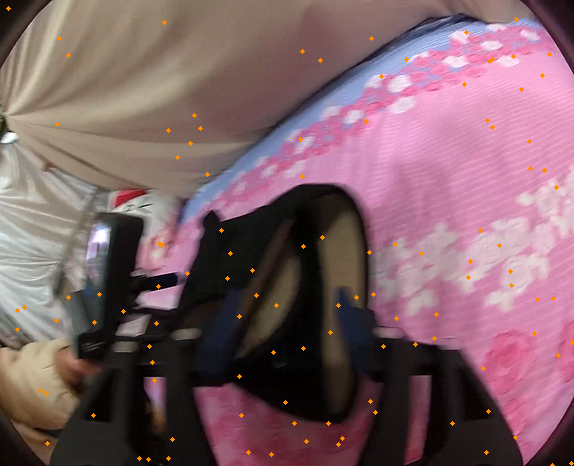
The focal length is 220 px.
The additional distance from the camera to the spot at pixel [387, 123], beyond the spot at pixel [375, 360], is 18.5 centimeters.
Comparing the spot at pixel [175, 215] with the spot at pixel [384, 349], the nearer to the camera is the spot at pixel [384, 349].
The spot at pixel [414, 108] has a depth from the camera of 22.1 centimeters.
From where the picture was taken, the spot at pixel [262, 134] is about 49.3 centimeters away.
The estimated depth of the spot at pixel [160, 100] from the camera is 32.9 centimeters.
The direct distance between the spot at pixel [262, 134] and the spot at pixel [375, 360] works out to 52.0 centimeters.
